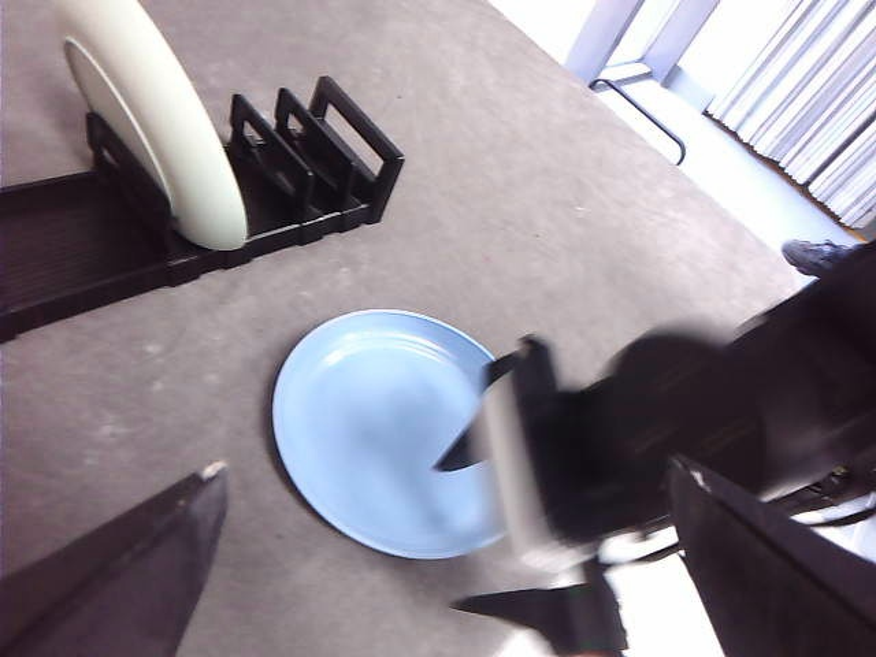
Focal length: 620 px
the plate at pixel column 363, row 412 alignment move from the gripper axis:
0.06 m to the left and 0.15 m down
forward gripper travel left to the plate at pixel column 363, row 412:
0.31 m
